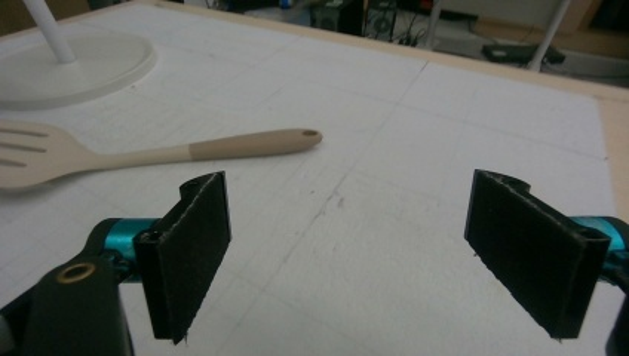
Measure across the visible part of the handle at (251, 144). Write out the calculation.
Real size ≈ 11.4 cm
Opposite edges: (190, 151), (320, 137)
Apparent size = √((320 - 190)² + (151 - 137)²) = 131 px
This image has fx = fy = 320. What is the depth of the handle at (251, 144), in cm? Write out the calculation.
Distance from the camera = focal length · real size / apparent size = 320 · 11.4 / 131 = 27.8 cm
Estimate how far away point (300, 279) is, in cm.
20.2
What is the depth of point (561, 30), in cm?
196.5
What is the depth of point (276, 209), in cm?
24.4
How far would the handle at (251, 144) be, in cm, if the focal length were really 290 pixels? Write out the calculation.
Distance from the camera = focal length · real size / apparent size = 290 · 11.4 / 131 = 25.2 cm
